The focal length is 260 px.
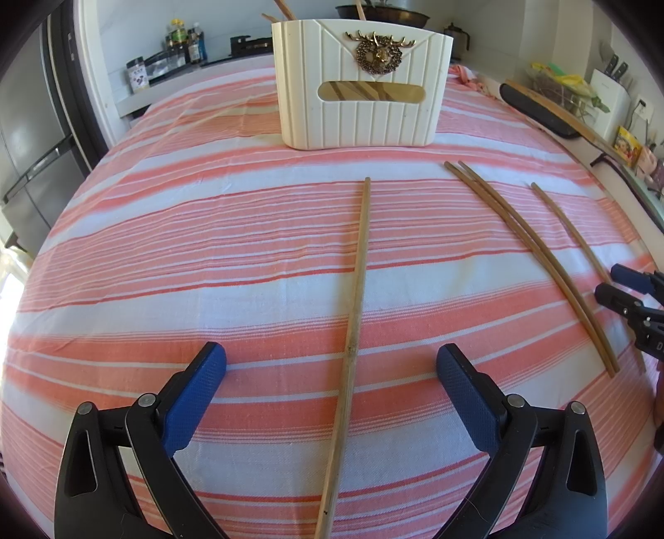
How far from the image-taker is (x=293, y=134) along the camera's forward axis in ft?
0.68

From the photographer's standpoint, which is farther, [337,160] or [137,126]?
[137,126]

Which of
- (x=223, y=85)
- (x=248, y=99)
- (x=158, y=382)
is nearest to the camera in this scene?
(x=158, y=382)

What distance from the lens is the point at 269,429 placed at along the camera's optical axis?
0.09 meters

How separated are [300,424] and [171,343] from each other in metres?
0.08

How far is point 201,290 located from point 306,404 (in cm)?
8.3

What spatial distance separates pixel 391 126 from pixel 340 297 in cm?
17.5

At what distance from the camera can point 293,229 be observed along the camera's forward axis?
0.509 feet

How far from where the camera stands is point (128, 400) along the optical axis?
9.0cm

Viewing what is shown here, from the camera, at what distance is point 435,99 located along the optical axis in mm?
183

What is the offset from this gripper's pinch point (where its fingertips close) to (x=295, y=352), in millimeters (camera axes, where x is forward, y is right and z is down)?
(-19, -15, 1)

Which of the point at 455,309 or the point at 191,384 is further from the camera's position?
the point at 455,309

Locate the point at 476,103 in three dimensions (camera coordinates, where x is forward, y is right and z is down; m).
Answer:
(0.372, 0.300, -0.351)

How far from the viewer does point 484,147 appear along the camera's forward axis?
0.786 feet

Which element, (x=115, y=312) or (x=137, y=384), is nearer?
(x=137, y=384)

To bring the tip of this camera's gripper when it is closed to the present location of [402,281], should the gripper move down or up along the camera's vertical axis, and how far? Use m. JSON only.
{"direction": "up", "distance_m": 0.031}

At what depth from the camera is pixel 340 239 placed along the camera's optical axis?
150 mm

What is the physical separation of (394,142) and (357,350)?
0.660ft

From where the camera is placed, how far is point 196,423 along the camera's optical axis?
0.07 metres

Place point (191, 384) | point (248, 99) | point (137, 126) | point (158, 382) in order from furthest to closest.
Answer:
point (137, 126)
point (248, 99)
point (158, 382)
point (191, 384)

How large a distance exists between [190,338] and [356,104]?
0.696 ft

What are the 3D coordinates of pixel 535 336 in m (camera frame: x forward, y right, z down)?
(0.109, 0.119, 0.036)

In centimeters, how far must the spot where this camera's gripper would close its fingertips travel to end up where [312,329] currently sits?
1.7

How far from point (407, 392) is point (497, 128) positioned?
0.41 metres

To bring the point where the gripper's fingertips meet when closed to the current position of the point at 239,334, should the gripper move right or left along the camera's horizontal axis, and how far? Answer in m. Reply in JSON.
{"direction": "left", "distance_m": 0.043}

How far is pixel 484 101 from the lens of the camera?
1.291 ft

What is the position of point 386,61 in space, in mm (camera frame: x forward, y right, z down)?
(149, 45, -170)
